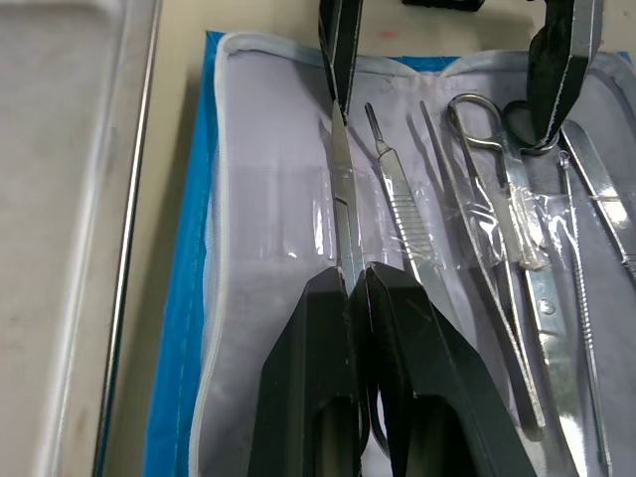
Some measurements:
checking depth order, the thin flat silver instrument at pixel 343,208 or point 612,71 nearer the camera? Answer in a sentence.
Answer: That's the thin flat silver instrument at pixel 343,208.
Range to point 406,262? Answer in a sentence.
Answer: I'd say 12.1 cm.
Determine the distance from point 27,114 to the thin flat silver instrument at pixel 343,208. Tell me briefly.
Answer: About 13.0 cm, straight-line.
How far is point 201,434 from me, looking through this camera? Answer in a sentence.
Answer: It's 9.9 cm away.
For point 424,71 and point 242,444, whose distance to the camera is larger? Answer in a sentence.
Answer: Point 424,71 is farther.
